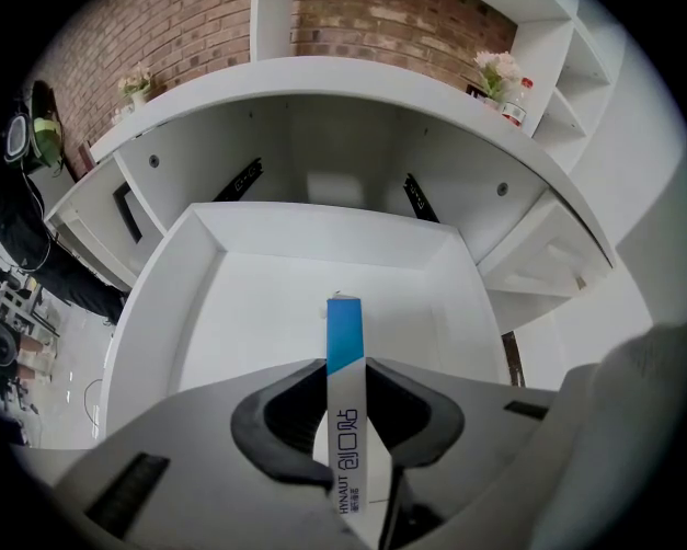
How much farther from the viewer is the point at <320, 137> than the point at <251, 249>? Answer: 17.2 cm.
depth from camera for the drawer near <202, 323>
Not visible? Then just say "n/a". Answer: 16.1 cm.
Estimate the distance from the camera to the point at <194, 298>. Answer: 17.4 cm.
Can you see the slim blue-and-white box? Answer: Yes.
